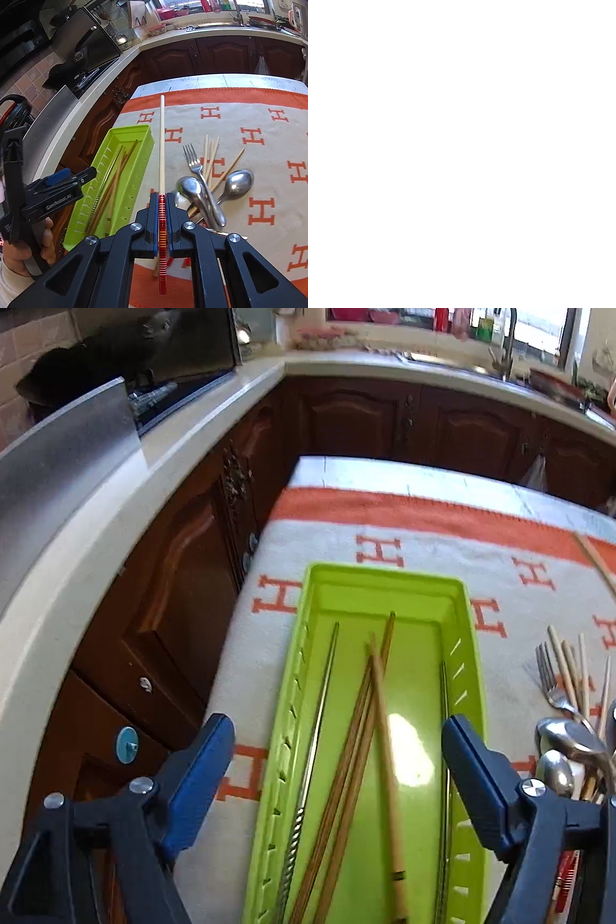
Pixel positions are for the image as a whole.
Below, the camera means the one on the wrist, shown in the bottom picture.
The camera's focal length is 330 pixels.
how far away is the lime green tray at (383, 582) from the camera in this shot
The lime green tray at (383, 582) sits about 9.6 inches away.
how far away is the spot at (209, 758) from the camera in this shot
The spot at (209, 758) sits about 3.5 inches away.
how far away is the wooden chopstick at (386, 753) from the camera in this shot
The wooden chopstick at (386, 753) sits about 7.5 inches away.
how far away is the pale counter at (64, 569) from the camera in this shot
The pale counter at (64, 569) sits about 7.1 inches away.
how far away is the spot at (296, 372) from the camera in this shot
The spot at (296, 372) sits about 26.6 inches away.
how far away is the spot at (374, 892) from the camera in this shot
The spot at (374, 892) sits about 5.5 inches away.
